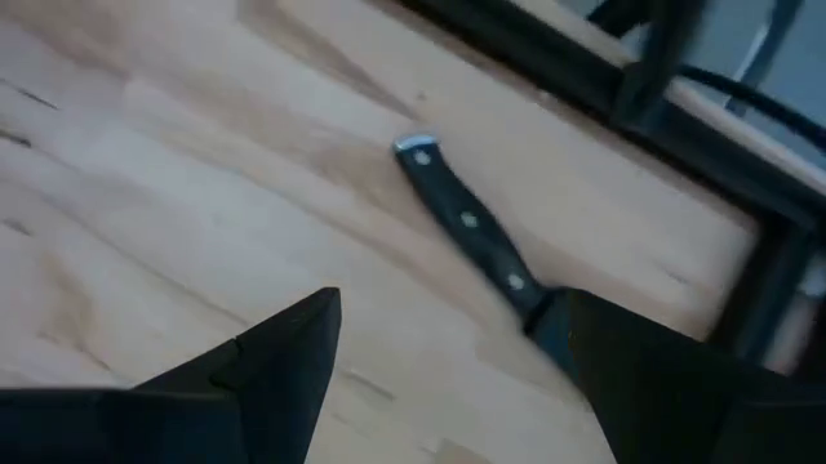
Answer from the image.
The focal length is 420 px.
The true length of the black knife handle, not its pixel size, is 10.7 cm.
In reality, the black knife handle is 2.2 cm wide.
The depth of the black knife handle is 20.2 cm.
